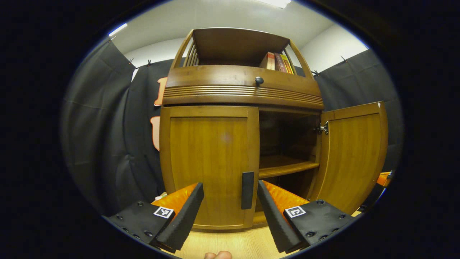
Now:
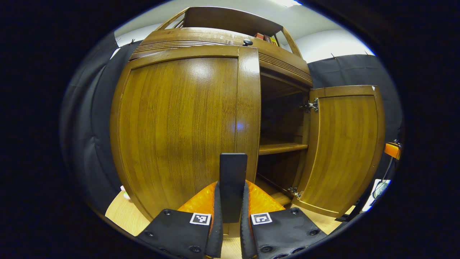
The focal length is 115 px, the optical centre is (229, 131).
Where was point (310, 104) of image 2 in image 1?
[321, 127]
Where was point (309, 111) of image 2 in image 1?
[321, 133]
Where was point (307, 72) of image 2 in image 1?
[318, 94]
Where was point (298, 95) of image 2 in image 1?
[311, 117]
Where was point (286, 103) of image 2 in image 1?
[302, 124]
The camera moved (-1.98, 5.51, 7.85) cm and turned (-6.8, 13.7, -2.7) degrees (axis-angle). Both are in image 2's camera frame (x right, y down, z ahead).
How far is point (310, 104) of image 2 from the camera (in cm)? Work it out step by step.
Match in image 1: (321, 127)
Lens distortion: too large to triangulate
Estimated depth ≈ 29.0 cm
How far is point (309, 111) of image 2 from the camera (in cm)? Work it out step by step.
Match in image 1: (321, 133)
Lens distortion: too large to triangulate
Estimated depth ≈ 30.1 cm
